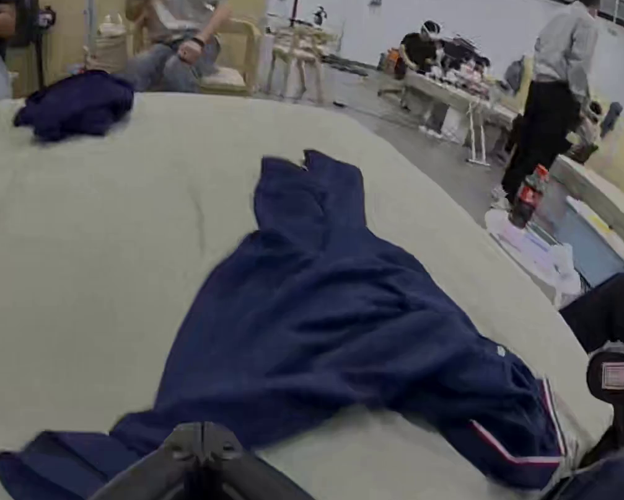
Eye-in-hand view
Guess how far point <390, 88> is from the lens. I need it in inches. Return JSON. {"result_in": 190.5}
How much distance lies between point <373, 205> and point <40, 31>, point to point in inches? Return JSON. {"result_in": 73.2}
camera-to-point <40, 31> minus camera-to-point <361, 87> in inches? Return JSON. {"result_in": -149.0}
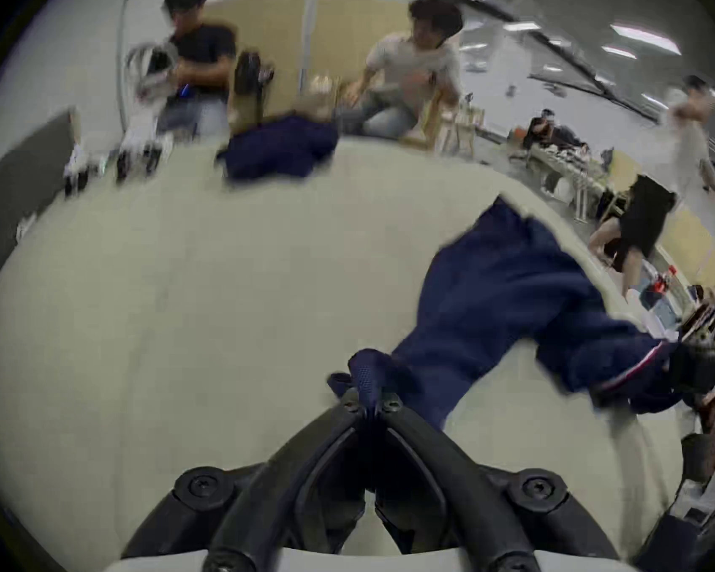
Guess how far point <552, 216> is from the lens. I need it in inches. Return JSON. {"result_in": 18.9}
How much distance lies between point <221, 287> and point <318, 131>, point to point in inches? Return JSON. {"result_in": 15.4}
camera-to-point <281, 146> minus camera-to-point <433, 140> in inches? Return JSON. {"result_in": -26.9}
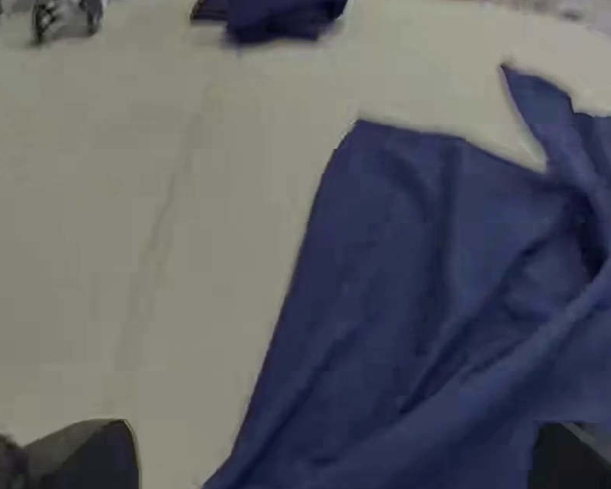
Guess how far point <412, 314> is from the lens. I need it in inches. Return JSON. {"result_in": 12.9}
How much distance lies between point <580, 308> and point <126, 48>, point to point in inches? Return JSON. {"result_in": 33.1}
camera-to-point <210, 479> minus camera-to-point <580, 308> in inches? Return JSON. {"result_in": -2.5}
